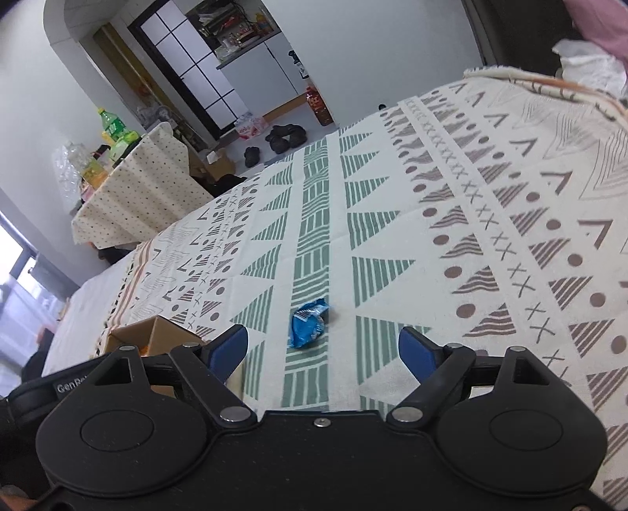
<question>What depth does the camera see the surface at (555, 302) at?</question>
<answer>Roughly 18.4 centimeters.</answer>
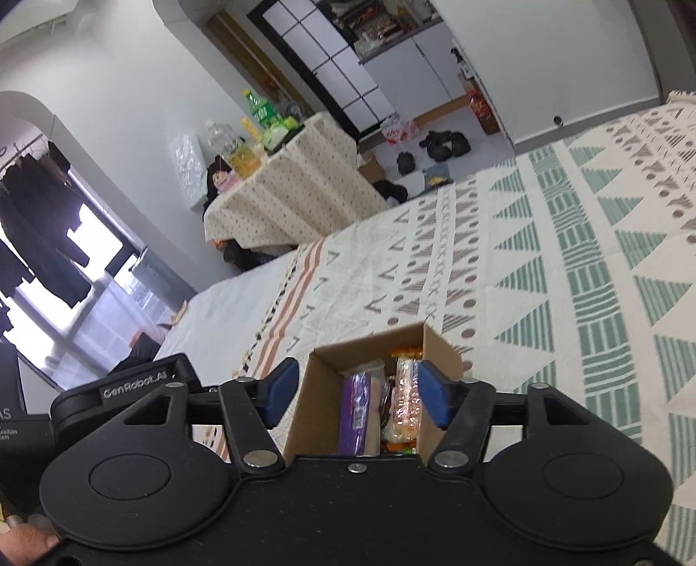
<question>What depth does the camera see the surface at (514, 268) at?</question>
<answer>Roughly 39.8 centimeters.</answer>
